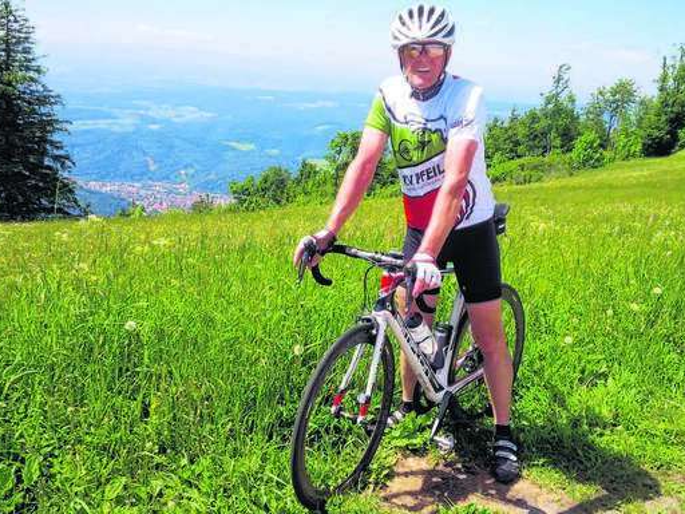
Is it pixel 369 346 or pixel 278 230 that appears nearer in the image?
pixel 369 346

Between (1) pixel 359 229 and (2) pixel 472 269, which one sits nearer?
(2) pixel 472 269

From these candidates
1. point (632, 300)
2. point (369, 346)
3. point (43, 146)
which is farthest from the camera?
point (43, 146)

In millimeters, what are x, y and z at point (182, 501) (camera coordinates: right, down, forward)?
(-869, 1327, 3119)

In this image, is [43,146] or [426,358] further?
[43,146]

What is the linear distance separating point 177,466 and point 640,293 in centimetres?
484

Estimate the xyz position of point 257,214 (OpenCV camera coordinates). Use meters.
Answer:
(-3.69, -1.83, 24.93)

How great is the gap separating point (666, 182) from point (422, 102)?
38.9 m

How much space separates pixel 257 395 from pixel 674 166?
5755 cm

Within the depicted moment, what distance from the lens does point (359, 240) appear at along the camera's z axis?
9105 millimetres

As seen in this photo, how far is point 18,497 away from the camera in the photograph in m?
2.97

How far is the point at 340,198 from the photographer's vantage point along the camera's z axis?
344cm

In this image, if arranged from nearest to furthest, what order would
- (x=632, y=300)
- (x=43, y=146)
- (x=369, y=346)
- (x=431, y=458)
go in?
(x=369, y=346) → (x=431, y=458) → (x=632, y=300) → (x=43, y=146)

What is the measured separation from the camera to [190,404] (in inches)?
141

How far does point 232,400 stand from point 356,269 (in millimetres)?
2930

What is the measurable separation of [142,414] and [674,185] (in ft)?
123

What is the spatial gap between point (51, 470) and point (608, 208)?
2060 centimetres

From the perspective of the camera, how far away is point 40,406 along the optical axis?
11.2 feet

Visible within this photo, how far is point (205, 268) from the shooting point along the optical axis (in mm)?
5742

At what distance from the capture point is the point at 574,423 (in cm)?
438

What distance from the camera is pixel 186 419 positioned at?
3.52 metres

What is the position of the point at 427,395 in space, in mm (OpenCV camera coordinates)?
(564, 920, 3833)

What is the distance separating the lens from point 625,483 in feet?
12.5
